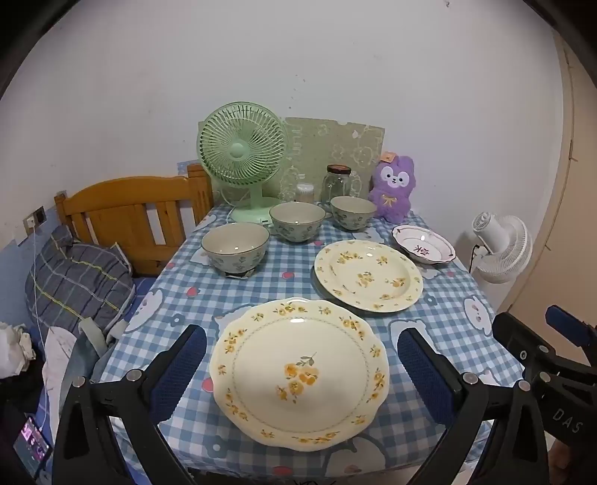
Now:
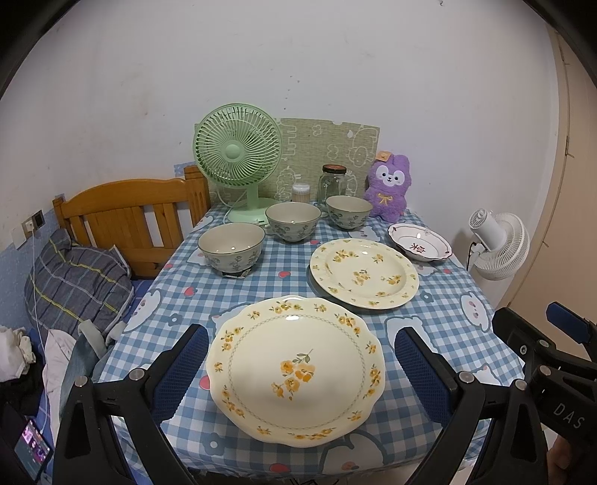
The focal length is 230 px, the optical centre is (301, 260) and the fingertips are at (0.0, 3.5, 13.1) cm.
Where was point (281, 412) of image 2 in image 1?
[285, 415]
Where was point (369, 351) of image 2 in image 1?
[373, 355]
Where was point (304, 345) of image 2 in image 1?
[308, 348]
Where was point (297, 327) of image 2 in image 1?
[301, 329]
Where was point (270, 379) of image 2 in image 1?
[273, 382]
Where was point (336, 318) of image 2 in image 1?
[341, 321]
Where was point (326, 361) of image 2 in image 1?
[330, 364]
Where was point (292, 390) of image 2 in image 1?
[296, 393]
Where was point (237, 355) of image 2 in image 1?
[241, 357]
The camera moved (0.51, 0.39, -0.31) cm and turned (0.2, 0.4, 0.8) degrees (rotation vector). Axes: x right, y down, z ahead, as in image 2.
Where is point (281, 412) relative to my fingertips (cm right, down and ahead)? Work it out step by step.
In image 1: (285, 415)
Lens distortion: too large to triangulate
Estimated depth ~ 21.5 cm
Right of the camera ~ -2.2 cm
Down from the camera ~ 17.0 cm
Offset = (right, down, depth) - fingertips = (-2.2, 17.0, 21.5) - (0.0, 3.5, 13.1) = (-2.2, 13.5, 8.4) cm
Would the fingertips close on that exact spot? no
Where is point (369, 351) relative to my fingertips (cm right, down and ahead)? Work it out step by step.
In image 1: (373, 355)
Lens distortion: too large to triangulate
Estimated depth ~ 26.9 cm
Right of the camera ~ 8.7 cm
Down from the camera ~ 11.7 cm
Offset = (right, down, depth) - fingertips = (8.7, 11.7, 26.9) - (0.0, 3.5, 13.1) = (8.7, 8.2, 13.8) cm
Would the fingertips close on that exact spot? no
